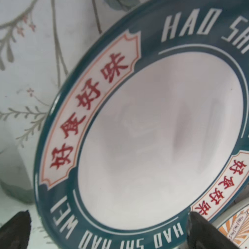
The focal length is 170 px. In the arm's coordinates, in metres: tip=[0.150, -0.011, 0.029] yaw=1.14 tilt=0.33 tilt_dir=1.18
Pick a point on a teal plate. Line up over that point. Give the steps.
Teal plate: pixel (154, 133)
Where the gripper would land: (101, 192)
Gap right in the picture ~ 0.037 m
Gap up in the picture ~ 0.035 m
Picture right, in the arm's axes = (cos(yaw), sin(yaw)) = (cos(1.14), sin(1.14)) = (0.418, 0.909)
Picture up, in the arm's axes = (-sin(yaw), cos(yaw)) = (-0.909, 0.418)
Move = gap right * picture right + gap up * picture up = 0.037 * (0.418, 0.909) + 0.035 * (-0.909, 0.418) = (-0.016, 0.048) m
New position = tip + move = (0.150, -0.011) + (-0.016, 0.048) = (0.134, 0.037) m
Length of the move = sqrt((-0.016)**2 + 0.048**2) = 0.051 m
Lined up before the move (within 0.02 m)? 0.051 >= 0.02, so no
